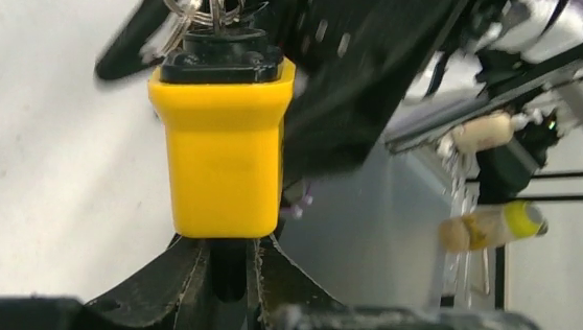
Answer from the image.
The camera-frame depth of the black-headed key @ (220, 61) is 3 in.
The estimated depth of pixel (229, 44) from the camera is 3 in.
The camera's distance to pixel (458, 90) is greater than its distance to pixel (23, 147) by 3 in.
